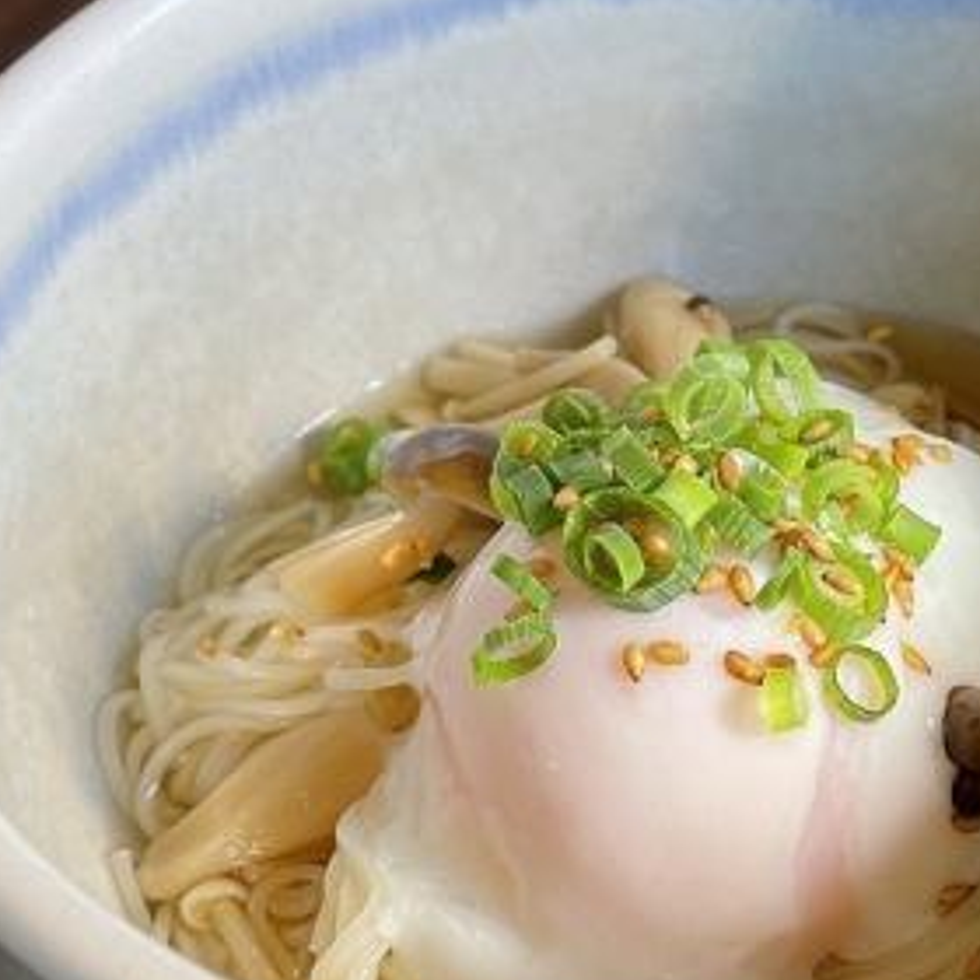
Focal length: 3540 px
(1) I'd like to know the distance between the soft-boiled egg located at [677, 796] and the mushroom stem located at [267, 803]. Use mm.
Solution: Straight line: 41 mm.
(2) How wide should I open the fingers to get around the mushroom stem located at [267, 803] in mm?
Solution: Around 9 mm, I'd say.
